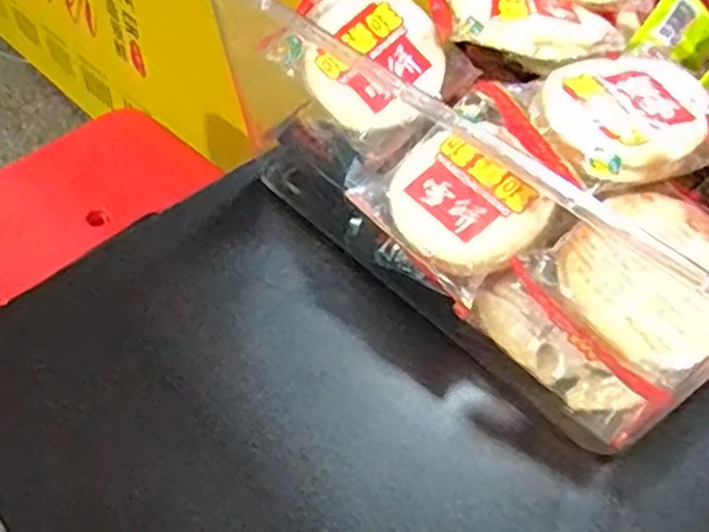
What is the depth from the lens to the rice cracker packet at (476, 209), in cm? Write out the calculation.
Edge pixels: (378, 258), (541, 135)
Real size across the view ~ 10.0 cm
Size in pixels = sqrt((541 - 378)**2 + (258 - 135)**2) = 204 px
Focal length ~ 750 px
Distance from the camera = focal length * real size / size in pixels = 750 * 10.0 / 204 = 36.8 cm
